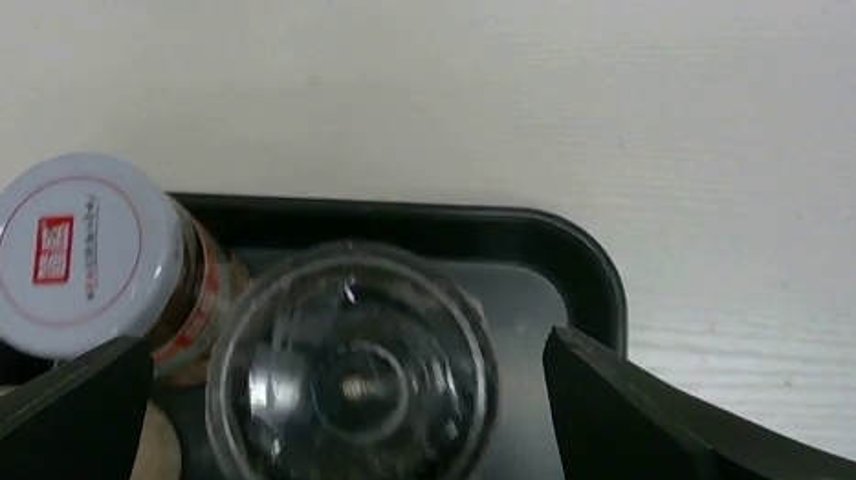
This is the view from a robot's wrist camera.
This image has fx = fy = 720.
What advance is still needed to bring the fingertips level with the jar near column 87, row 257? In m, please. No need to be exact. 0.05 m forward.
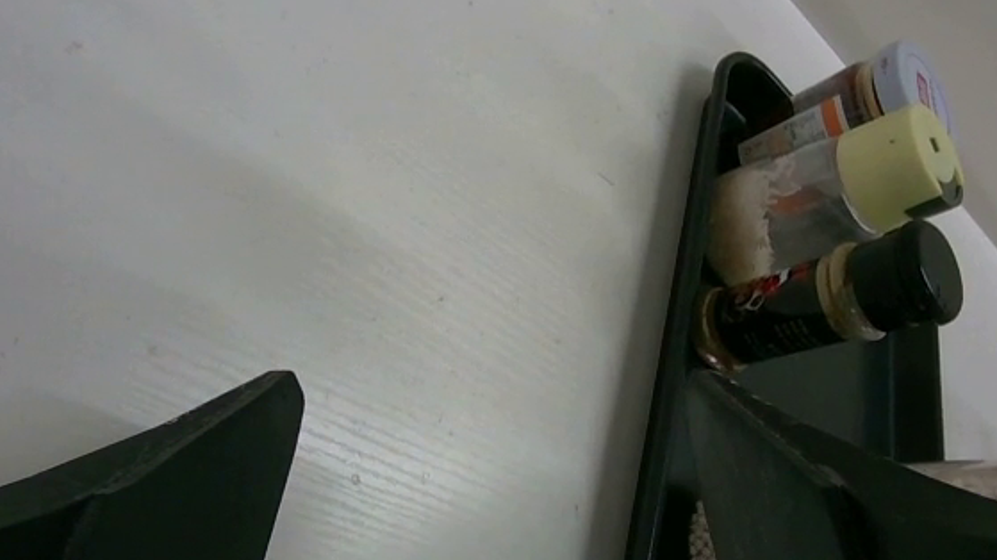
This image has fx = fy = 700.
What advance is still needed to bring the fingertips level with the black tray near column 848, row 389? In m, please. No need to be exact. 0.14 m forward.
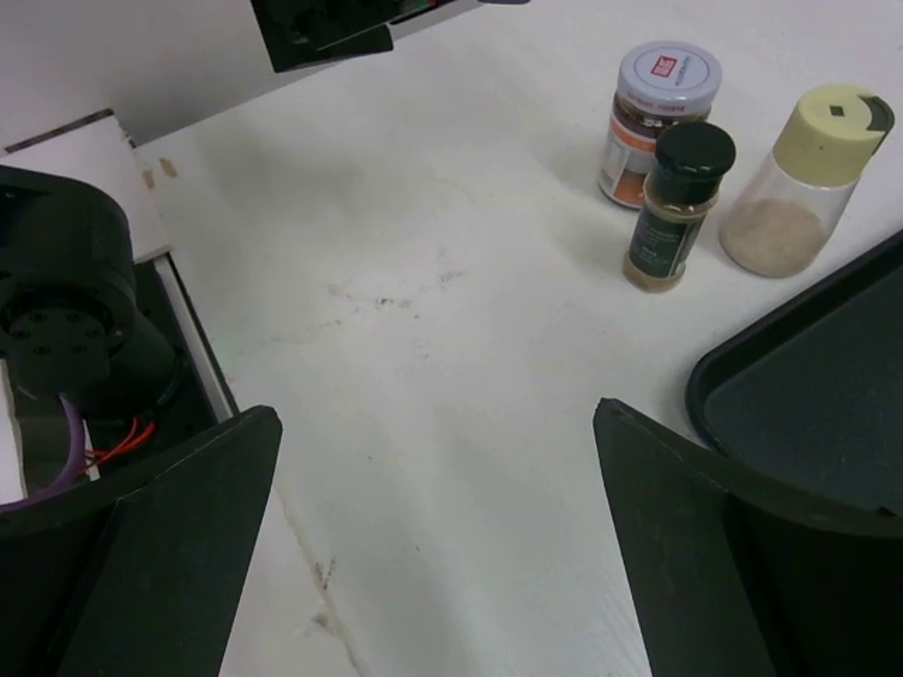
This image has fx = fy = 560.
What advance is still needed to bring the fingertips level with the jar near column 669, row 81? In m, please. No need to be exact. 0.26 m forward.
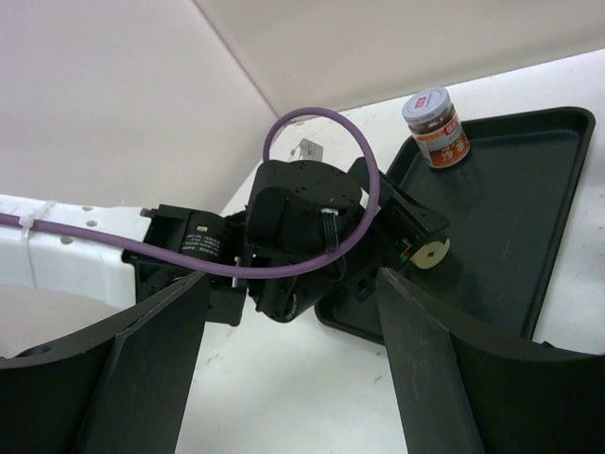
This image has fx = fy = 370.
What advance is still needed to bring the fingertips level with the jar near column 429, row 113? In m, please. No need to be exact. 0.32 m forward.
